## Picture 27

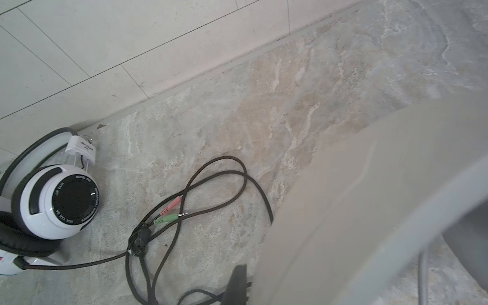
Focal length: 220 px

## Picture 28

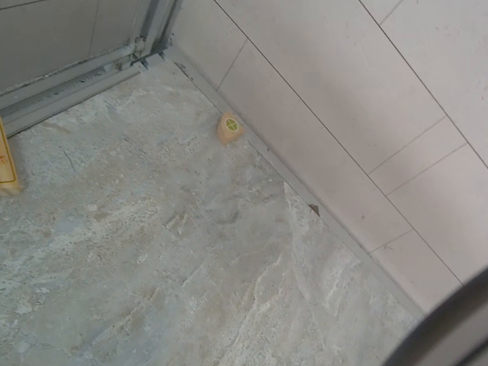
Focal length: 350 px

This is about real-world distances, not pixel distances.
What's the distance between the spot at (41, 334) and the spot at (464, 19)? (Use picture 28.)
422 millimetres
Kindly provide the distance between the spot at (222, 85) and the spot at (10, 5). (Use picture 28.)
219 millimetres
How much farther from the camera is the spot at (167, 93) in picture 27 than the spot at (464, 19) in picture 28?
157 millimetres
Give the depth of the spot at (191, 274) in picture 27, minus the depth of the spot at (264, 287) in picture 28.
-84 millimetres
